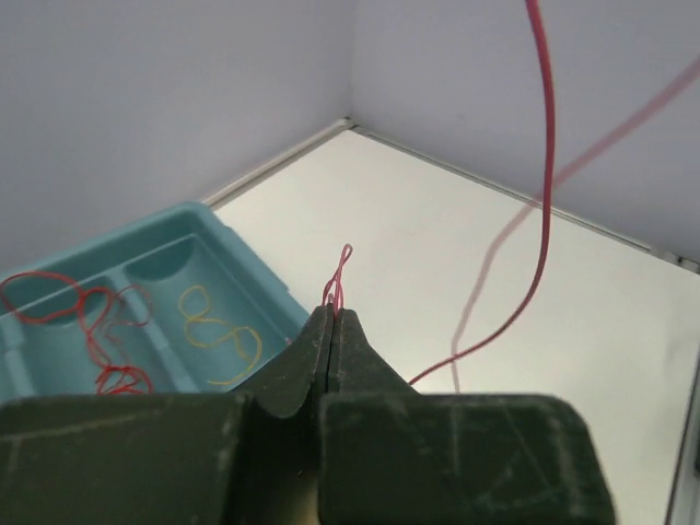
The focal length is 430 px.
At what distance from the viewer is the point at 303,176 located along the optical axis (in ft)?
2.606

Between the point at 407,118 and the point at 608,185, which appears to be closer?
the point at 608,185

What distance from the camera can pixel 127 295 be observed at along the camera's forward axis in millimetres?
485

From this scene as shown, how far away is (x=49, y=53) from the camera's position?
45.8 centimetres

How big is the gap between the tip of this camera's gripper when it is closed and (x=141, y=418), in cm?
11.7

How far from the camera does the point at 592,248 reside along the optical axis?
0.685 m

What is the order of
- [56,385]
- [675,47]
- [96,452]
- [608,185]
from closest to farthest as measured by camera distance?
1. [96,452]
2. [56,385]
3. [675,47]
4. [608,185]

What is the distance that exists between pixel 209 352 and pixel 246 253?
12.6 centimetres

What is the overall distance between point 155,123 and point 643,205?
30.68 inches

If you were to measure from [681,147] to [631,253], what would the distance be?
170 mm

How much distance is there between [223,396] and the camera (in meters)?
0.036

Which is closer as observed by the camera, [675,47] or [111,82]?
[111,82]

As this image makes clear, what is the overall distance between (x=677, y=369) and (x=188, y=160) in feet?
2.451

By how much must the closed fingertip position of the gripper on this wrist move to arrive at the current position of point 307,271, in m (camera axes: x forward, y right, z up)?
(0.475, -0.060, 0.012)

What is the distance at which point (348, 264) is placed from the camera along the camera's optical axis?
0.639 metres

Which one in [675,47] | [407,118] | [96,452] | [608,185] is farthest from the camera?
[407,118]

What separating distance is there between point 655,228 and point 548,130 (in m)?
0.248

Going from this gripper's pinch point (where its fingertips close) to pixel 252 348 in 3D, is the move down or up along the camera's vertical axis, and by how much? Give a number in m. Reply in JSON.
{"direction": "down", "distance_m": 0.080}

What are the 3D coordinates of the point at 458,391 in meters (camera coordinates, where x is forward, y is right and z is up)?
(0.500, 0.124, -0.143)

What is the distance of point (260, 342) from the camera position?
0.516m

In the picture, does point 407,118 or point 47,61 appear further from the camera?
point 407,118

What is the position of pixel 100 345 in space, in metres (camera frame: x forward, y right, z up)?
(0.511, -0.305, -0.092)

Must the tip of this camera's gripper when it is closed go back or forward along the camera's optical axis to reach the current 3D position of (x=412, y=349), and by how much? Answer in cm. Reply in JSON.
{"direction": "forward", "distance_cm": 38.9}

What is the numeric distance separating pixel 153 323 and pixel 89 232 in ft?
0.778

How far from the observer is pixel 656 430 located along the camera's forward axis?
0.475 meters

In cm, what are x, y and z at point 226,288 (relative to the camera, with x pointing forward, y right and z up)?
(56.1, -16.5, -2.6)

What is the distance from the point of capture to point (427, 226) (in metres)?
0.706
